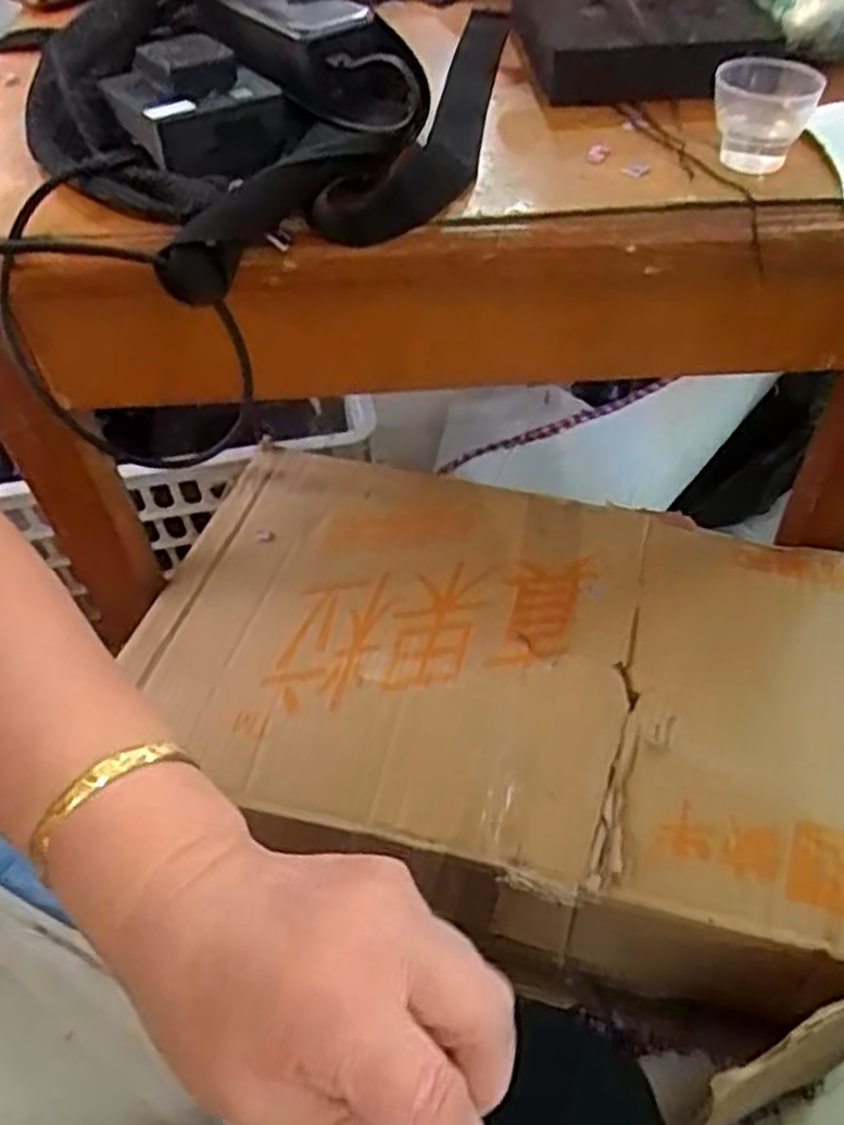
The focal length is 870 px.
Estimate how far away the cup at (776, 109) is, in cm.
48.5
